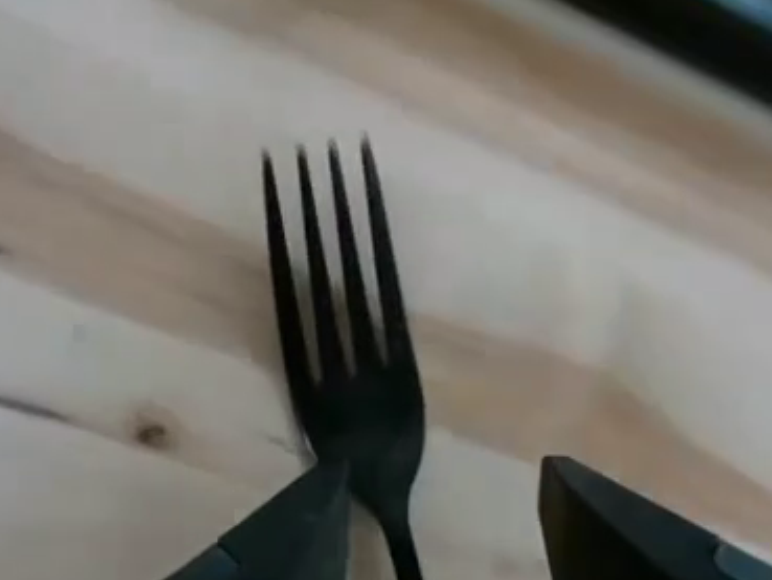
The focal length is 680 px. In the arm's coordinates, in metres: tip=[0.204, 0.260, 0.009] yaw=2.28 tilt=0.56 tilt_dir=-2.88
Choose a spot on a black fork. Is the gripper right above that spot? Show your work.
Black fork: pixel (342, 388)
Spot straight below the gripper: (417, 488)
Offset right in the picture: about -0.015 m
Offset up in the picture: about 0.018 m
Picture right, in the arm's axes = (cos(yaw), sin(yaw)) = (cos(2.28), sin(2.28)) = (-0.651, 0.759)
Picture up, in the arm's axes = (-sin(yaw), cos(yaw)) = (-0.759, -0.651)
Move = offset right * picture right + offset up * picture up = -0.015 * (-0.651, 0.759) + 0.018 * (-0.759, -0.651) = (-0.004, -0.023) m
Goal = tip + move = (0.204, 0.260) + (-0.004, -0.023) = (0.200, 0.237) m
Distance to move = sqrt((-0.004)^2 + (-0.023)^2) = 0.023 m
Lined up (within 0.02 m)? 0.023 >= 0.02, so no
